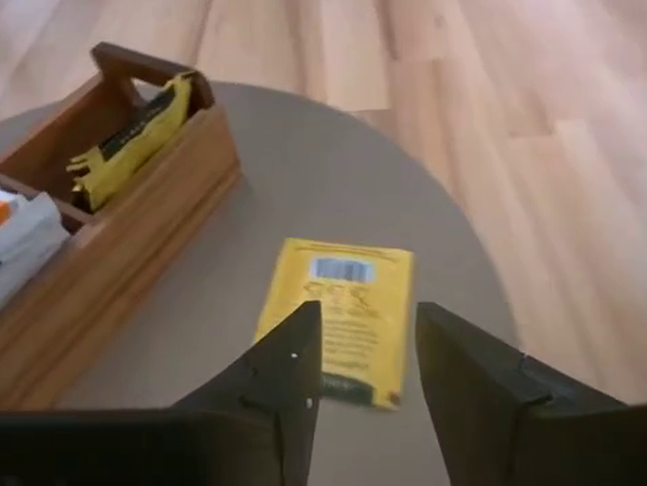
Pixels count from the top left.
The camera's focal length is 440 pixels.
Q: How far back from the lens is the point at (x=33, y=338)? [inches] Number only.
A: 6.3
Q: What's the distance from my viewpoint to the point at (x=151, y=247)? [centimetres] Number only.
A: 20.3
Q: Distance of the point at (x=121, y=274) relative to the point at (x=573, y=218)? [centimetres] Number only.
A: 22.2
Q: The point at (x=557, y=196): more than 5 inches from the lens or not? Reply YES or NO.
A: YES
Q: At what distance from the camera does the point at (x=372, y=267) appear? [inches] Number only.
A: 8.2
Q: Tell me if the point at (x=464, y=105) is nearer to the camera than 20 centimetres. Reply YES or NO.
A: NO
